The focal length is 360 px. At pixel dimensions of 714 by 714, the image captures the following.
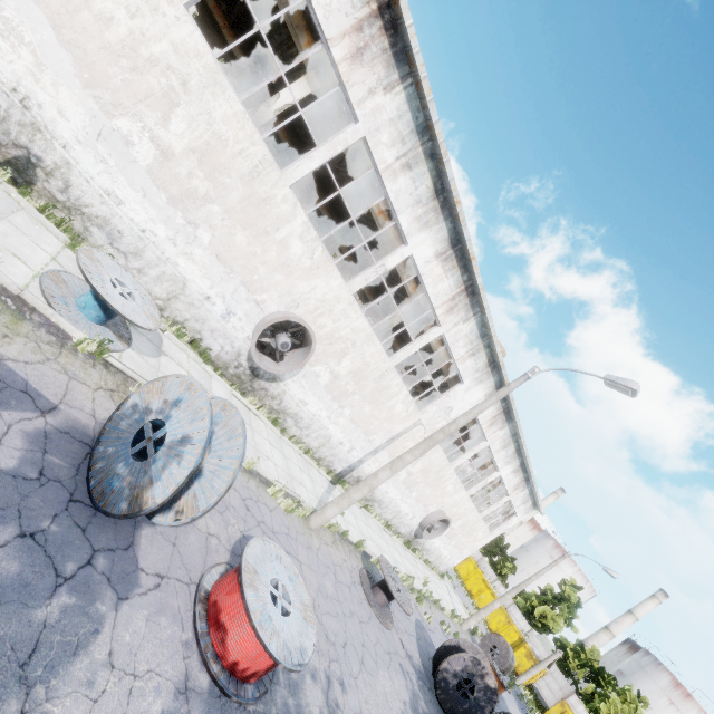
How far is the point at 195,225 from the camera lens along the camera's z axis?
32.4 ft

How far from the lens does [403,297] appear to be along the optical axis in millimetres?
27766

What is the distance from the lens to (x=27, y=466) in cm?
447

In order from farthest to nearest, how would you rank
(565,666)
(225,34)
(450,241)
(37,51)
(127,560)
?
(565,666) > (225,34) > (450,241) > (37,51) > (127,560)

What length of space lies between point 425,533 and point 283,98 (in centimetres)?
2474

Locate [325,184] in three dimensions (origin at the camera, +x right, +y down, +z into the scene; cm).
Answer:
(-245, -1330, 2755)

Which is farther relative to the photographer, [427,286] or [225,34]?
[225,34]

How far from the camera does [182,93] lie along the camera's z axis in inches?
329

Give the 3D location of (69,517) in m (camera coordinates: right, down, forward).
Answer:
(-3.68, 2.05, 4.57)

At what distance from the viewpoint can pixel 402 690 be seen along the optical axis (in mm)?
10172

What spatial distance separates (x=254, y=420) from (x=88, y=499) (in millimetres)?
7845

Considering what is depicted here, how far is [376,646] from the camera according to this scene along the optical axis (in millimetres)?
10406

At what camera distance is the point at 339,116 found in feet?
40.4

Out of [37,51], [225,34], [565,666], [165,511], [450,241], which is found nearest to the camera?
[165,511]

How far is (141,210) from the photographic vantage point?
9242 mm

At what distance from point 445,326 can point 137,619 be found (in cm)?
1341

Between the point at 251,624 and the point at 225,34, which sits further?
the point at 225,34

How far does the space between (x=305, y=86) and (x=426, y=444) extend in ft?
40.1

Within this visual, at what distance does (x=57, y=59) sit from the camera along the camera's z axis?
24.2 ft

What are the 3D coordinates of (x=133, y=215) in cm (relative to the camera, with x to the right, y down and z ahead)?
(-579, -365, 924)

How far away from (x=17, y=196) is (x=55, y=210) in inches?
25.1

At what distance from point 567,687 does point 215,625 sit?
162 feet

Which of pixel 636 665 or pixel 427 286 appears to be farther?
pixel 636 665
